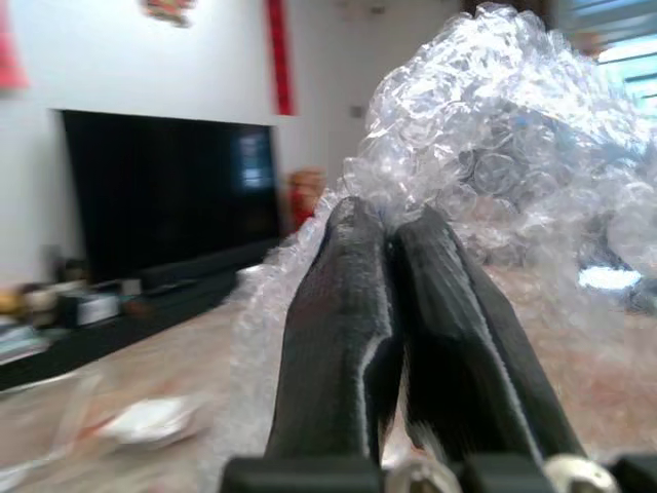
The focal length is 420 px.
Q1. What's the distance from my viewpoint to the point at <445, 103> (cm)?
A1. 10.2cm

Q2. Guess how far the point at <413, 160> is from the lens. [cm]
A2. 9.7cm

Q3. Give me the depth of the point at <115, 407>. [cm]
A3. 42.0cm

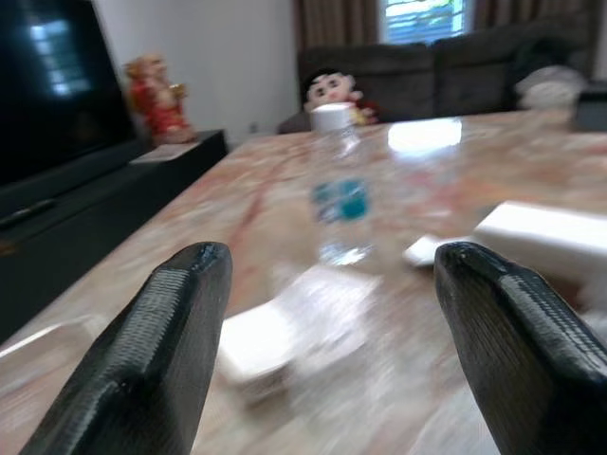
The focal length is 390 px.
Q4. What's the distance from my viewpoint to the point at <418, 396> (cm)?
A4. 20.6cm

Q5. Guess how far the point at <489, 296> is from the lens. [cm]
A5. 7.2cm

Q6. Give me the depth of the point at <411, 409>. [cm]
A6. 20.0cm

